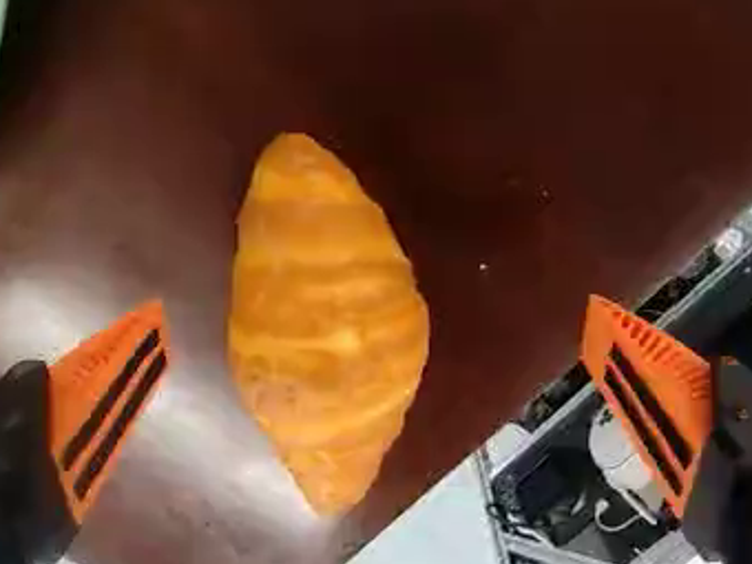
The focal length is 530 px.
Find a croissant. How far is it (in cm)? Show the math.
Pixel: (328, 319)
Opposite edges: (231, 317), (427, 335)
Apparent span = √((427 - 231)² + (335 - 317)²) = 197 px
Physical span ≈ 6.5 cm
Depth = focal length · physical span / apparent span = 530 · 6.5 / 197 = 17.5 cm
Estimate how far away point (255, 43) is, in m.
0.181
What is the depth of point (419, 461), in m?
0.230
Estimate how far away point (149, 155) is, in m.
0.192
